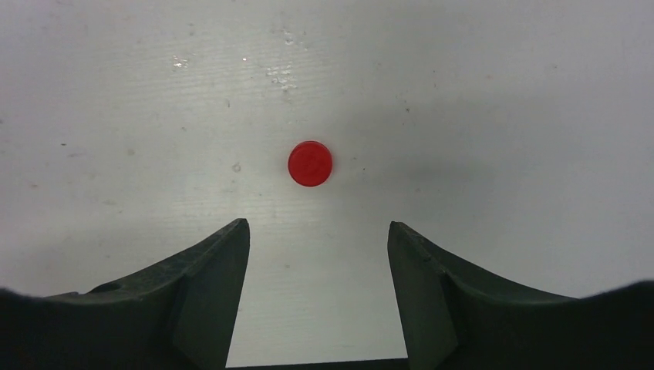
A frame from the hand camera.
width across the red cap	0.031 meters.
